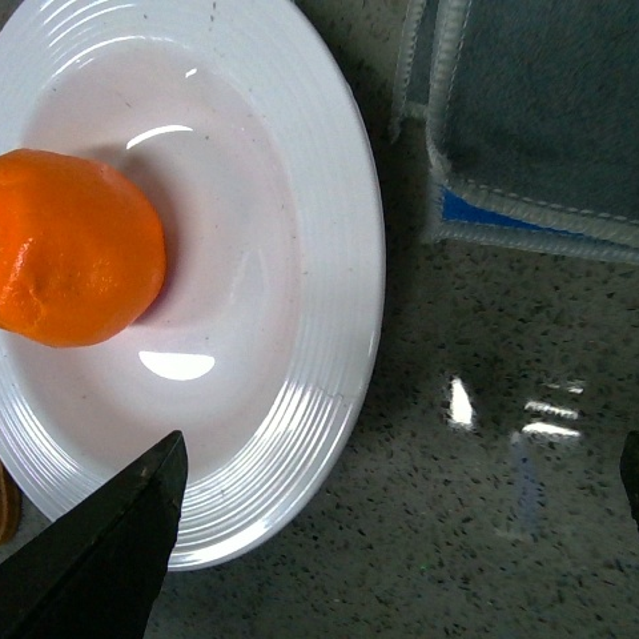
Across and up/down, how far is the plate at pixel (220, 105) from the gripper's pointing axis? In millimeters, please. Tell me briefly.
Move the gripper 53 mm left and 44 mm up.

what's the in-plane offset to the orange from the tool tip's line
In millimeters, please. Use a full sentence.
Pointing the fingers straight at the orange calls for a shift of 104 mm left and 9 mm up.

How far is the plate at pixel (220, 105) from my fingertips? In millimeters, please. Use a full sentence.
Measured at the fingertips, my distance to the plate at pixel (220, 105) is 138 mm.

